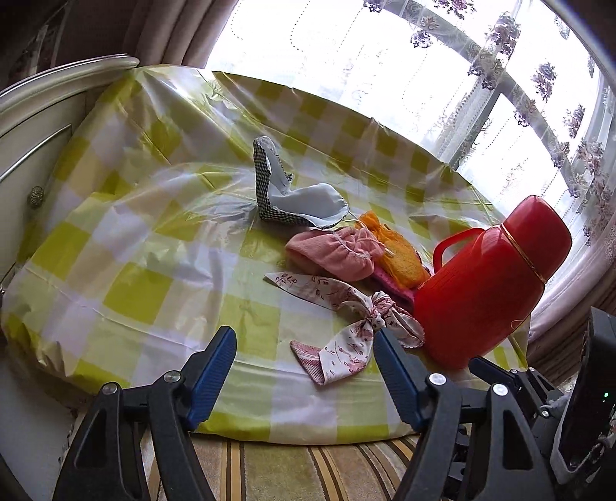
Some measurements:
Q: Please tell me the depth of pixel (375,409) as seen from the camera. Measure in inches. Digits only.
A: 7.5
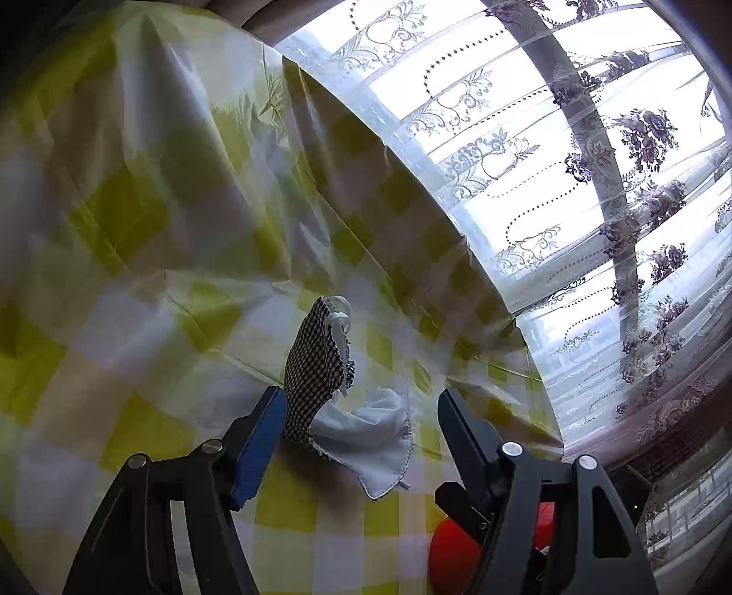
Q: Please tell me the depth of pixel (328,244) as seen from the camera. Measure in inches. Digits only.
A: 14.2
